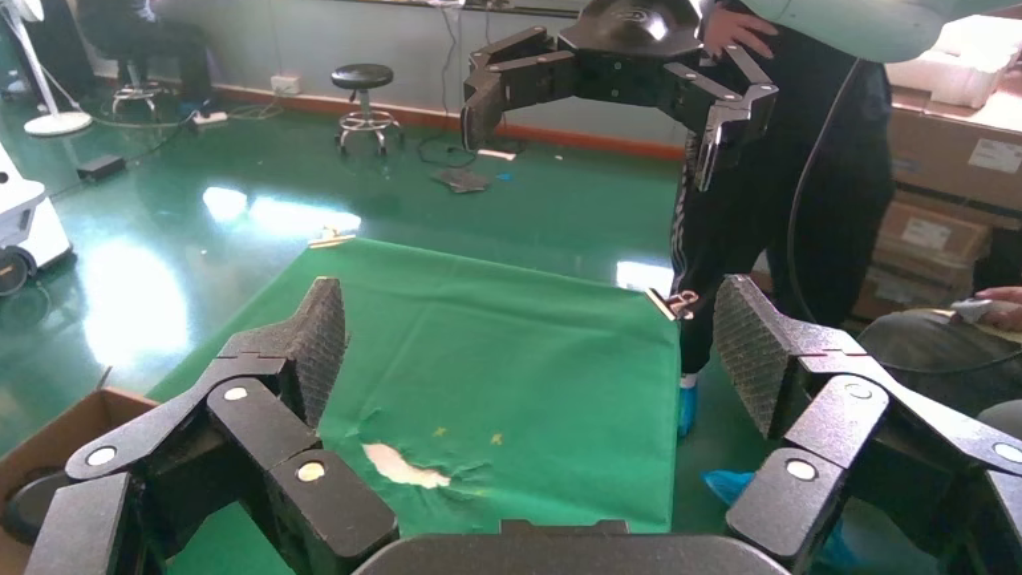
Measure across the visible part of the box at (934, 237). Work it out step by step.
Real span ≈ 13.6 cm
Endpoints: (929, 257), (941, 213)
Span in pixels = √((941 − 929)² + (257 − 213)²) = 46 px
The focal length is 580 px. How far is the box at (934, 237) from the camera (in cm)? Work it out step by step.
Depth = focal length × real span / span in pixels = 580 × 13.6 / 46 = 171.5 cm
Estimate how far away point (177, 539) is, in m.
0.10
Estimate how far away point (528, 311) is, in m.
0.82
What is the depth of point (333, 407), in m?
0.67
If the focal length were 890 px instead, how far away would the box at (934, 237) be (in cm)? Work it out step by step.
Depth = focal length × real span / span in pixels = 890 × 13.6 / 46 = 263.1 cm
